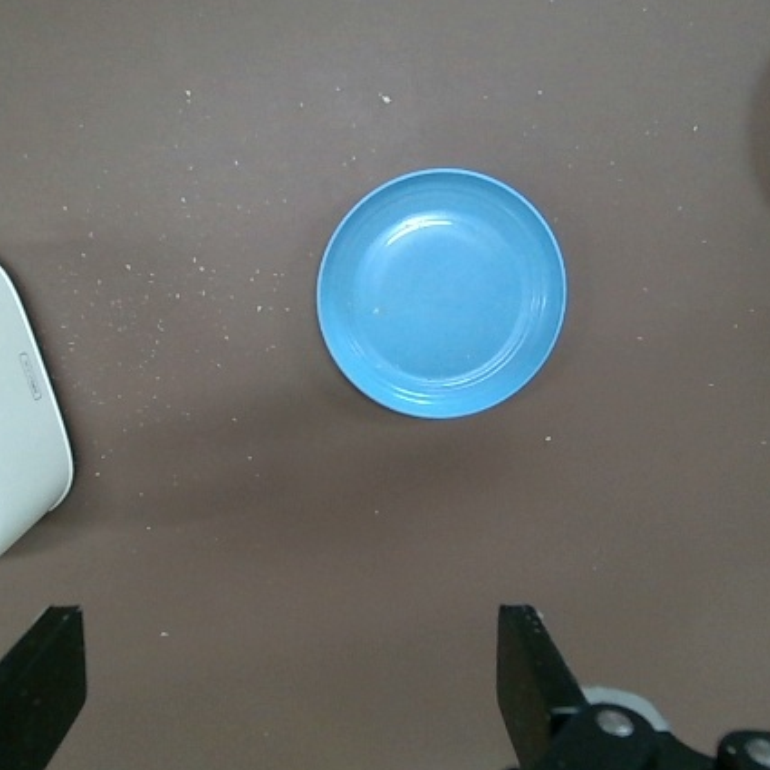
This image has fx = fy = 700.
Operator: Width of the blue plate at (442, 270) greater than 20 in?
Robot: Nope.
